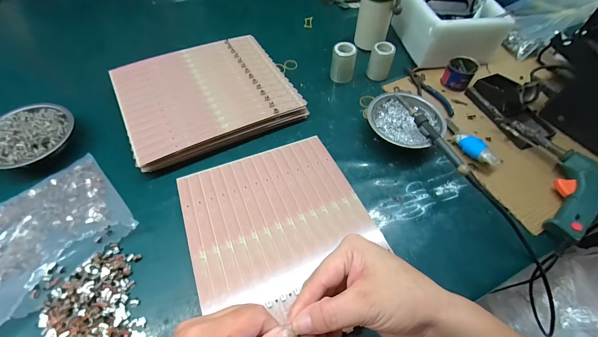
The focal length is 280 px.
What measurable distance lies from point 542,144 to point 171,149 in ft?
1.921

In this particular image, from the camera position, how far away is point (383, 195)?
17.03 inches

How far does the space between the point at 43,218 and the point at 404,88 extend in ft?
2.082

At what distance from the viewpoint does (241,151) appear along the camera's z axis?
0.477 m

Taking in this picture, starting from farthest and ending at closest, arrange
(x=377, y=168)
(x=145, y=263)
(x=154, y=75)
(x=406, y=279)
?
(x=154, y=75) → (x=377, y=168) → (x=145, y=263) → (x=406, y=279)

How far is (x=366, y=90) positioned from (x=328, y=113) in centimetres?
10.6

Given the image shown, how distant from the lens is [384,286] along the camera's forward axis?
0.675ft

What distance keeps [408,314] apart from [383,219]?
0.211 metres

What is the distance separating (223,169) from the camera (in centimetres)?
44.9

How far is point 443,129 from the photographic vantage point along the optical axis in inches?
18.12

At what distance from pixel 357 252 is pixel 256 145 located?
304mm

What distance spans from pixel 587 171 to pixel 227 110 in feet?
1.794

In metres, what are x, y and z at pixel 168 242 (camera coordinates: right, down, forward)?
(-0.179, 0.101, 0.385)

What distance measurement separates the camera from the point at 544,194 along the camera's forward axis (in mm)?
423

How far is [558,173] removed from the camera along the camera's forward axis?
0.433m

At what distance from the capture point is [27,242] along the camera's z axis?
37.1 centimetres

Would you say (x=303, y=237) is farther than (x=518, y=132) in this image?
No

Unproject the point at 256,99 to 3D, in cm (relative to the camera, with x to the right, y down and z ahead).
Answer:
(-7.3, -12.0, 49.2)

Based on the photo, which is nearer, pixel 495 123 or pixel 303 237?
pixel 303 237

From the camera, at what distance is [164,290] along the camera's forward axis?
1.149 ft

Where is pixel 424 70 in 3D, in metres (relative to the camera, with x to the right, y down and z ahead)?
(0.259, -0.201, 0.580)

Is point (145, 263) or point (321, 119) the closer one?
point (145, 263)

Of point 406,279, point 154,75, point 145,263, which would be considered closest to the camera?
point 406,279
